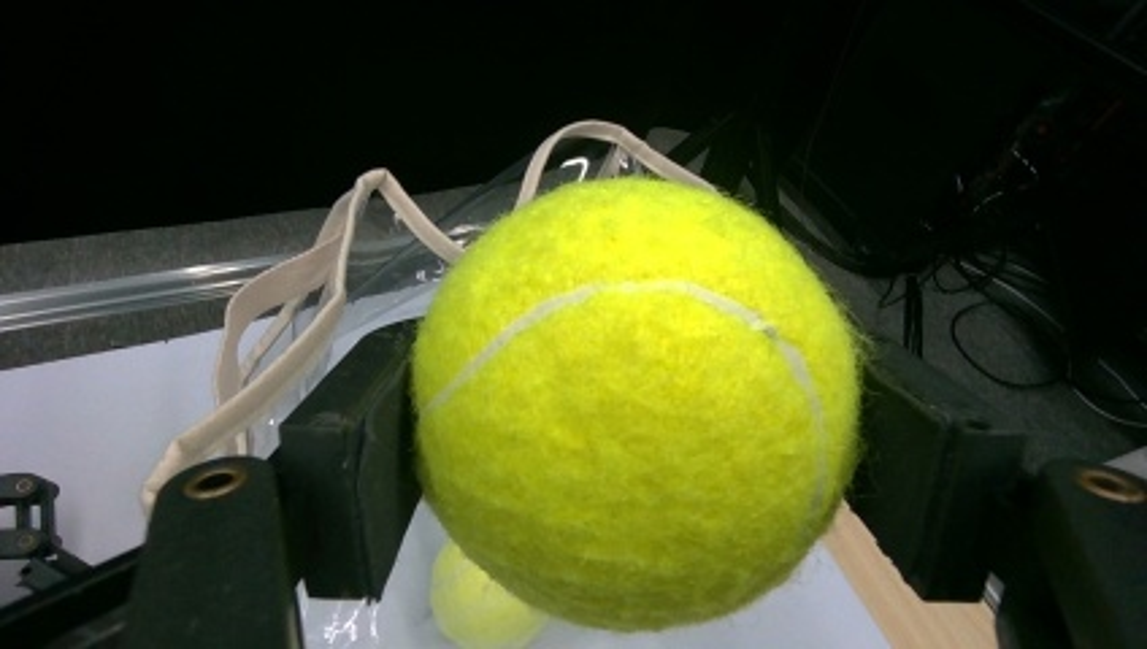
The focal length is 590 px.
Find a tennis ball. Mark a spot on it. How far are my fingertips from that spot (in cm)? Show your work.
Where the fingertips would meet: pixel (619, 357), depth ~ 11.2 cm
Tennis ball: pixel (639, 358), depth ~ 5.2 cm
Forward = object depth - fingertip depth = 5.2 - 11.2 = -6.0 cm
Right of the fingertips ~ -0.3 cm
Down from the fingertips ~ -0.3 cm
Straight-line distance = sqrt(forward**2 + right**2 + down**2) = sqrt((-6.0)**2 + (-0.3)**2 + (-0.3)**2) = 6.0 cm
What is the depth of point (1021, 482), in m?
0.066
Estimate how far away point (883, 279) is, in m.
1.554
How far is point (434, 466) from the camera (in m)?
0.066
